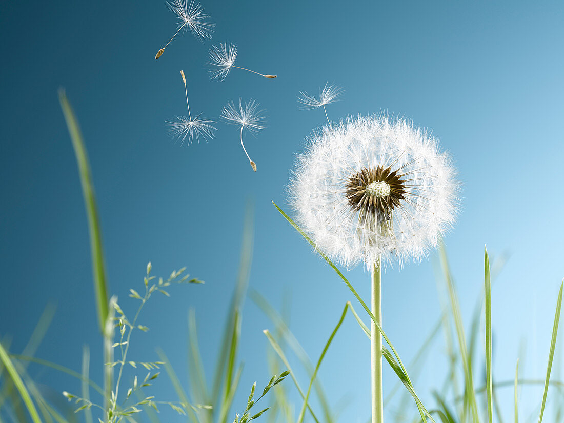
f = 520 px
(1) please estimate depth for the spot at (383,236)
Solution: 0.131 m
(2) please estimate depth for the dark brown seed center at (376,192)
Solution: 0.130 m
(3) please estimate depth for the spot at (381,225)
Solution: 0.132 m
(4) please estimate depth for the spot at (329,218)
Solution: 0.144 m
